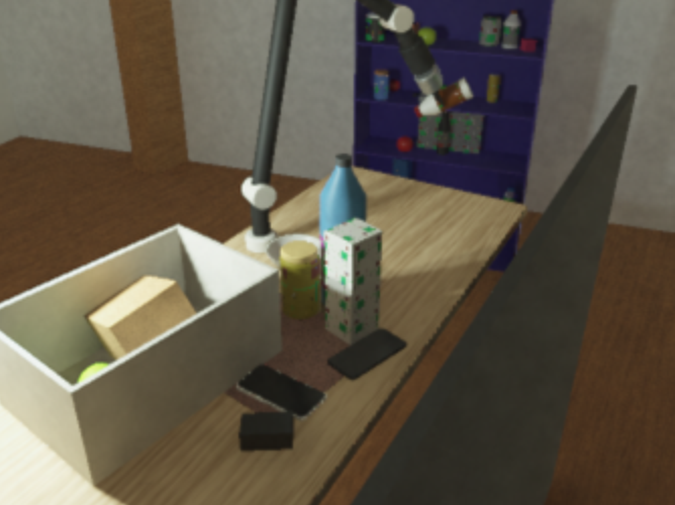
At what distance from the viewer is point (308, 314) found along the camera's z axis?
1252 mm

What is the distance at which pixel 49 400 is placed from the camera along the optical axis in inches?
35.58

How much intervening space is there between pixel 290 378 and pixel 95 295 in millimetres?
365

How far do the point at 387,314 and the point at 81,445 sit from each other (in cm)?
60.4

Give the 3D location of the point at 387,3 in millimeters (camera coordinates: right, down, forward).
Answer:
(109, -549, 1394)

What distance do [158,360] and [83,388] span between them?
11.6 cm

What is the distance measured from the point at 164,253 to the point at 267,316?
0.256m

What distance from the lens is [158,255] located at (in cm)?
121.4

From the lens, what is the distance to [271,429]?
971 mm

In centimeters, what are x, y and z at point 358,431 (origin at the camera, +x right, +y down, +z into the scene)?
(3.3, 27.5, 101.3)

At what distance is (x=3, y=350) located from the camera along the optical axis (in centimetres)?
94.9

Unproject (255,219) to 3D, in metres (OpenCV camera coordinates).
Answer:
(-0.184, -0.076, 1.459)

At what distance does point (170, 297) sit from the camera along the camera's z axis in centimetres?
103.9

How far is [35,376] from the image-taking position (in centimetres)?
90.3

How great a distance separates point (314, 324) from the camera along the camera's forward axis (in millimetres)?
1249

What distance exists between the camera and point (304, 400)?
105.7 centimetres
